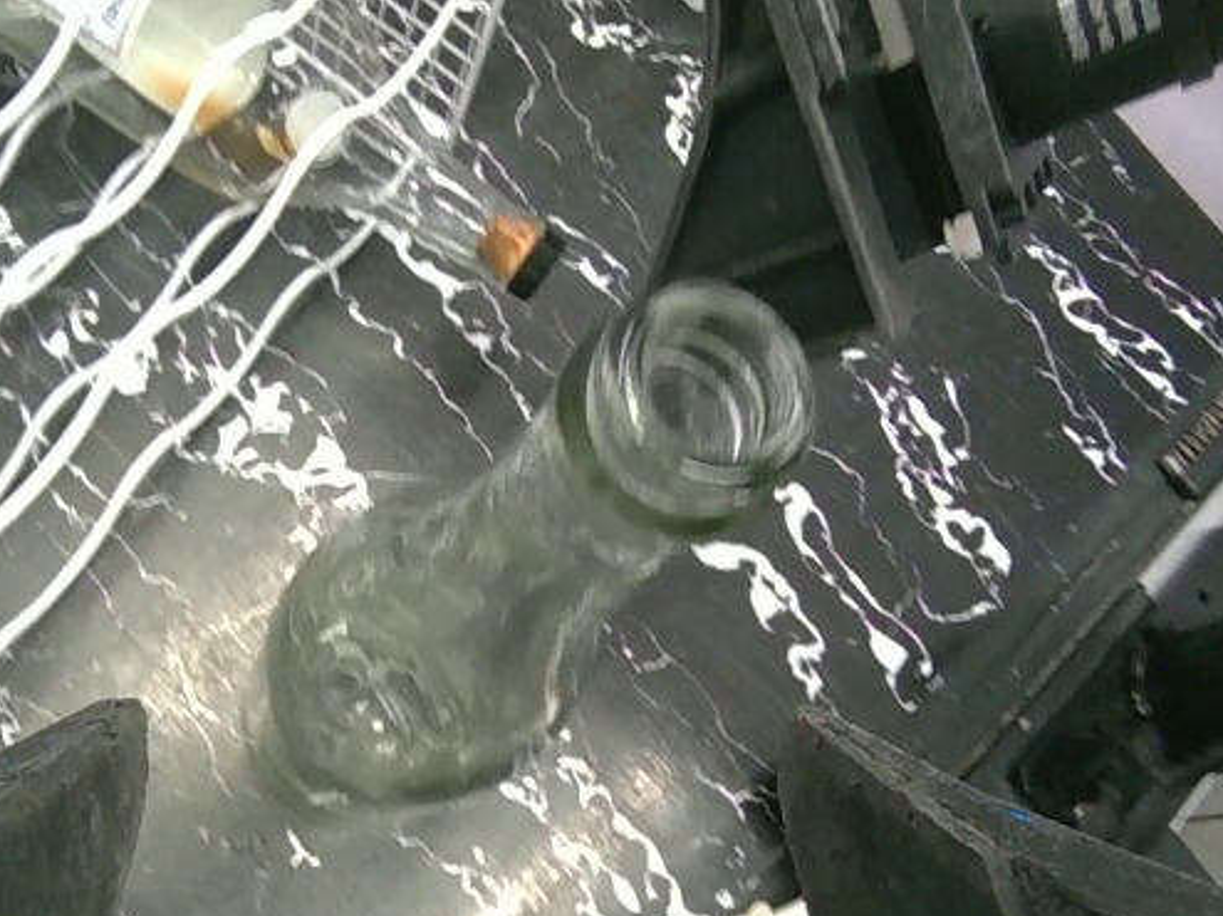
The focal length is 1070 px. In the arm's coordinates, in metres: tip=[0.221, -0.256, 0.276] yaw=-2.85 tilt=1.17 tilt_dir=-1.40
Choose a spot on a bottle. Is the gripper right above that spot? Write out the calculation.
Bottle: pixel (615, 493)
Going straight down, the gripper lands at: (282, 840)
Gap right in the picture ≈ 0.012 m
Gap up in the picture ≈ 0.025 m
Picture right, in the arm's axes = (cos(yaw), sin(yaw)) = (cos(-2.85), sin(-2.85)) = (-0.958, -0.287)
Picture up, in the arm's axes = (-sin(yaw), cos(yaw)) = (0.287, -0.958)
Move = gap right · picture right + gap up · picture up = 0.012 · (-0.958, -0.287) + 0.025 · (0.287, -0.958) = (-0.004, -0.027) m
New position = tip + move = (0.221, -0.256) + (-0.004, -0.027) = (0.217, -0.283) m
Distance to move = √((-0.004)² + (-0.027)²) = 0.027 m
Lined up (within 0.02 m)? 0.027 ≥ 0.02, so no
